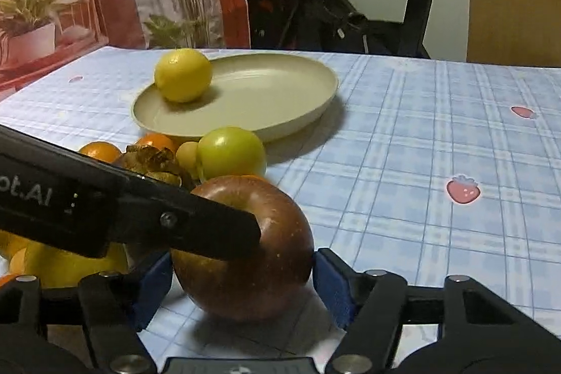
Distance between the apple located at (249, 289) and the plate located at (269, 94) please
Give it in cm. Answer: 27.1
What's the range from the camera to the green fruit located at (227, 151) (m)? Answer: 0.229
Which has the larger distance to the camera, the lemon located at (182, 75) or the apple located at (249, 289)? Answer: lemon
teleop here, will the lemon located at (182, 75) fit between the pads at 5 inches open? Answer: Yep.
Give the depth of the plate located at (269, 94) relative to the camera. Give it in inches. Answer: 14.5
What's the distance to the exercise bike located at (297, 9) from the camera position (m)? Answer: 1.168
